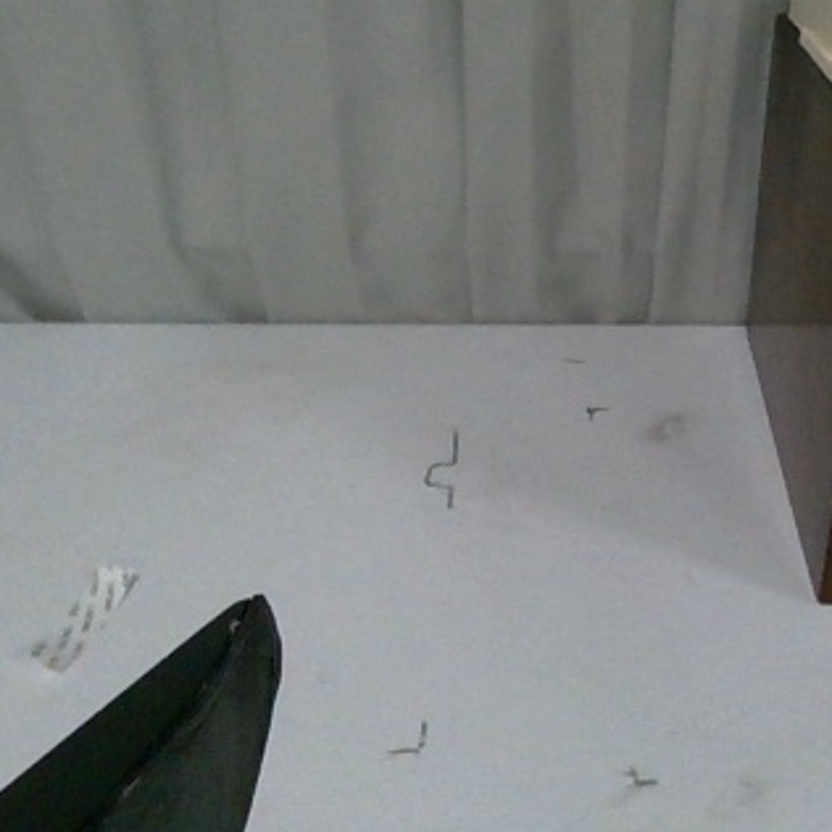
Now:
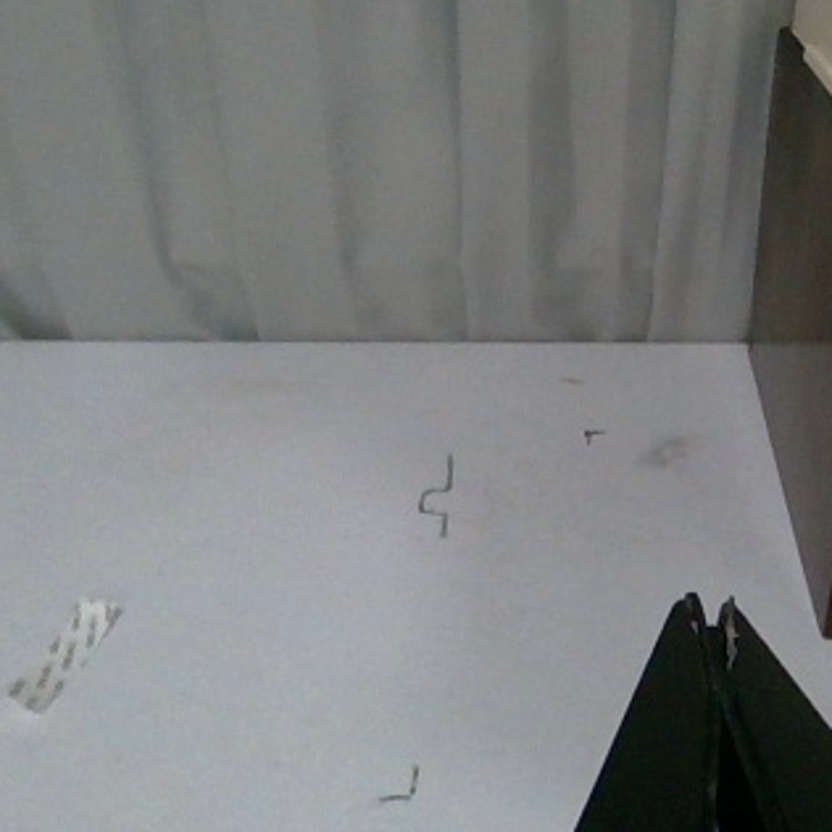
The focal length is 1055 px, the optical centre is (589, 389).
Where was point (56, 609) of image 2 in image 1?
[75, 575]
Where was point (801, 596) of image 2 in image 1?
[798, 564]
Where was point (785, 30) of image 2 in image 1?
[783, 15]
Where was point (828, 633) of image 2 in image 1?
[823, 598]
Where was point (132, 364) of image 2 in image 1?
[144, 346]
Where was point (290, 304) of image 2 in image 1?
[299, 286]
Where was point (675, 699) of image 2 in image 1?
on the gripper
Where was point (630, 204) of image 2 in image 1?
[631, 187]
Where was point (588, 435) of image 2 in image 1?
[590, 412]
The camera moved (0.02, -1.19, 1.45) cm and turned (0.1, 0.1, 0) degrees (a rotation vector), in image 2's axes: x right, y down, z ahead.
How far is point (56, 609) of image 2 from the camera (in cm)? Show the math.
Match in image 1: (75, 575)
Lens distortion: small
With the camera's turn undone = (75, 575) rotated by (-0.1, -0.1, 0) degrees = (73, 577)
Parallax in y = 577 - 609 = -32 px
Pixels from centre = 577 - 389 = 188 px
Depth = (focal length * move down - pixels from centre * move ahead) / parallax = (1055 * (-1.19) - 188 * 1.45) / (-32) = (-1255.45 - 272.6) / (-32) = -1528.05 / (-32) = 47.8 cm
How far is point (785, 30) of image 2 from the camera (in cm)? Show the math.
Match in image 1: (783, 15)
Lens distortion: small
With the camera's turn undone = (783, 15) rotated by (-0.1, -0.1, 0) degrees = (781, 17)
Parallax in y = 17 - 30 = -13 px
Pixels from centre = 17 - 389 = -372 px
Depth = (focal length * move down - pixels from centre * move ahead) / parallax = (1055 * (-1.19) - (-372) * 1.45) / (-13) = (-1255.45 - (-539.4)) / (-13) = -716.05 / (-13) = 55.1 cm
